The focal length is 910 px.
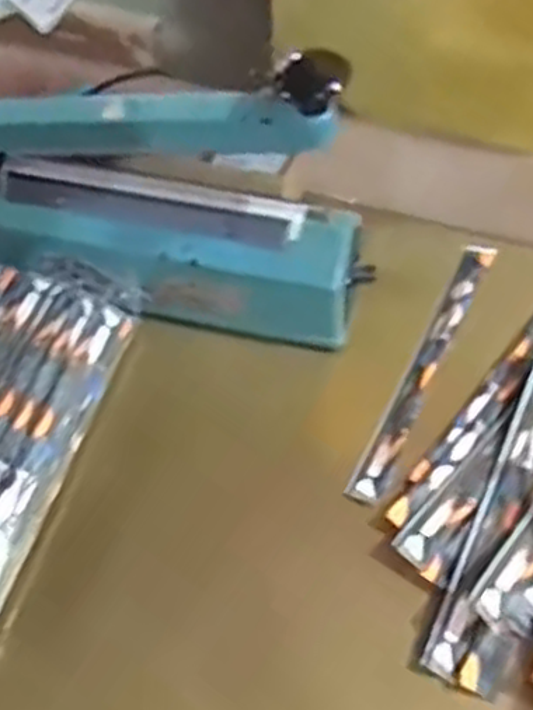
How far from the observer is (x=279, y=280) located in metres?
0.603

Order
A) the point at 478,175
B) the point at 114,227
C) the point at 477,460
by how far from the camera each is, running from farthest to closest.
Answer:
the point at 478,175 > the point at 114,227 > the point at 477,460

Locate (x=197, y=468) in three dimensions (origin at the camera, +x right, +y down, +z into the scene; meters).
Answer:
(-0.046, 0.076, 0.599)

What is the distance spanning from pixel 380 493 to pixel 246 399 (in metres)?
0.117

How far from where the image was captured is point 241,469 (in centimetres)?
60.3

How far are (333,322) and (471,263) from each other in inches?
5.14

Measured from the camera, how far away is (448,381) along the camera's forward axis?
61.2 cm

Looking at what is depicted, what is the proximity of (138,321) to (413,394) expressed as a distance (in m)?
0.196

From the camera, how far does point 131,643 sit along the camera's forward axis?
540 mm

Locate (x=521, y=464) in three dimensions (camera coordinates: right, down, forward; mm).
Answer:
(157, 68, 560)

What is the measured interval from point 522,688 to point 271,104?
35.5cm

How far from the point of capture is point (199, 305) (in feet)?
2.058

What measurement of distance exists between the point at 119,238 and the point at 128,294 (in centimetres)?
3.8

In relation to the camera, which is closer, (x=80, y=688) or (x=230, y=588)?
(x=80, y=688)

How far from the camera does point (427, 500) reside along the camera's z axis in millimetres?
554

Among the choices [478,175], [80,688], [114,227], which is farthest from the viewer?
[478,175]

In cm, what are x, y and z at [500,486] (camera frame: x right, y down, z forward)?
(14.3, 8.1, 55.3)

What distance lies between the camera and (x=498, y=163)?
0.702 m

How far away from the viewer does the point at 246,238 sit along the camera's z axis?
60.1 centimetres

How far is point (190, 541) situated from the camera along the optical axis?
0.578 m

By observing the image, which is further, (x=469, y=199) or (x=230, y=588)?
(x=469, y=199)

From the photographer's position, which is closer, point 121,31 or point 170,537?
point 170,537

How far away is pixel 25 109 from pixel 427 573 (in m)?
0.381
